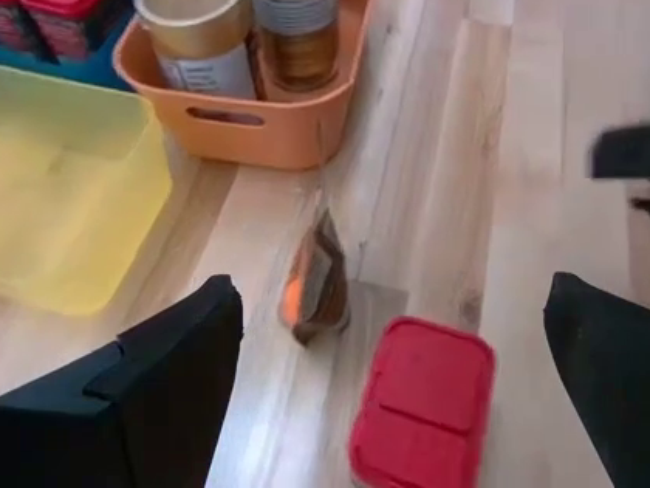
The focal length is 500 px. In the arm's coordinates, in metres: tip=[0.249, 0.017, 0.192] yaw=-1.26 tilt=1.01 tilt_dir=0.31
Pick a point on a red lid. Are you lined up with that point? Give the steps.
Red lid: pixel (420, 431)
Where the gripper would land if lowered straight down: (372, 429)
Error right in the image ~ 0.017 m
Error up in the image ~ -0.001 m
Image right, in the arm's axes = (cos(yaw), sin(yaw)) = (cos(-1.26), sin(-1.26)) = (0.306, -0.952)
Image up, in the arm's axes = (-sin(yaw), cos(yaw)) = (0.952, 0.306)
Move = error right * image right + error up * image up = 0.017 * (0.306, -0.952) + (-0.001) * (0.952, 0.306) = (0.004, -0.016) m
New position = tip + move = (0.249, 0.017) + (0.004, -0.016) = (0.253, 0.001) m
Length of the move = sqrt(0.004**2 + (-0.016)**2) = 0.016 m
Lined up (within 0.02 m)? 0.016 < 0.02, so yes
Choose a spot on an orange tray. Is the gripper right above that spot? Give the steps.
Orange tray: pixel (277, 144)
Where the gripper would land if lowered straight down: (372, 429)
Error right in the image ~ -0.054 m
Error up in the image ~ 0.177 m
Image right, in the arm's axes = (cos(yaw), sin(yaw)) = (cos(-1.26), sin(-1.26)) = (0.306, -0.952)
Image up, in the arm's axes = (-sin(yaw), cos(yaw)) = (0.952, 0.306)
Move = error right * image right + error up * image up = -0.054 * (0.306, -0.952) + 0.177 * (0.952, 0.306) = (0.152, 0.106) m
New position = tip + move = (0.249, 0.017) + (0.152, 0.106) = (0.401, 0.123) m
Length of the move = sqrt(0.152**2 + 0.106**2) = 0.185 m
Lined up (within 0.02 m)? 0.185 >= 0.02, so no
